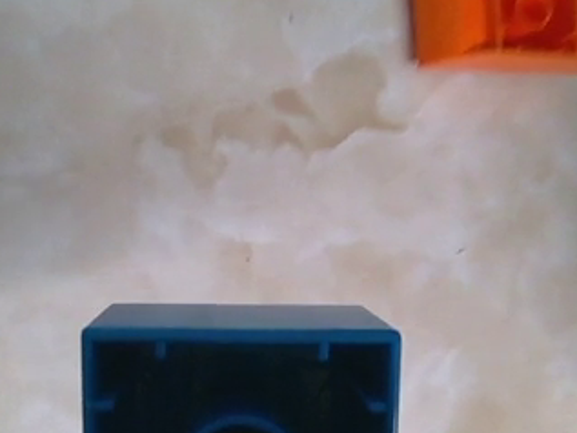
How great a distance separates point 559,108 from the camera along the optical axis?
0.848 ft

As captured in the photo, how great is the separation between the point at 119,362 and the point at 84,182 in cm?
12.6

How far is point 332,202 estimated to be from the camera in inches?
8.70

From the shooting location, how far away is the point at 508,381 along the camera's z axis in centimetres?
24.2

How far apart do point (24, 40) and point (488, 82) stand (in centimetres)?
14.8

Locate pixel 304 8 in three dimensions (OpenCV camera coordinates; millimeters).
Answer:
(5, -63, 222)

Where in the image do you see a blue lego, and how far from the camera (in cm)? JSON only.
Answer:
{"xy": [241, 426], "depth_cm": 7.7}

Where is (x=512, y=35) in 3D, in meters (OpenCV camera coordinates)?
(0.069, -0.056, 0.232)

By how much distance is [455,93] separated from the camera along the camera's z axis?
242 millimetres

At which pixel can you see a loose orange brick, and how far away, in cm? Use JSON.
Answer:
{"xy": [503, 8], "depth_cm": 23.0}

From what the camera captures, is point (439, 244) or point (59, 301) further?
point (439, 244)

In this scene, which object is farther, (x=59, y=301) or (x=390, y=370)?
(x=59, y=301)

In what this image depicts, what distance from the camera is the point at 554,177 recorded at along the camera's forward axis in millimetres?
256

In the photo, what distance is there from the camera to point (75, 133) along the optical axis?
19.2cm

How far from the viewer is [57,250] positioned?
0.615ft

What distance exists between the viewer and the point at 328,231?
22.0cm

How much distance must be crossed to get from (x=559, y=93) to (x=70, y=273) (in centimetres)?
17.7

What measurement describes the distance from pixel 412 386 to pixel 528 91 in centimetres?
10.8

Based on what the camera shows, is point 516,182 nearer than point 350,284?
No
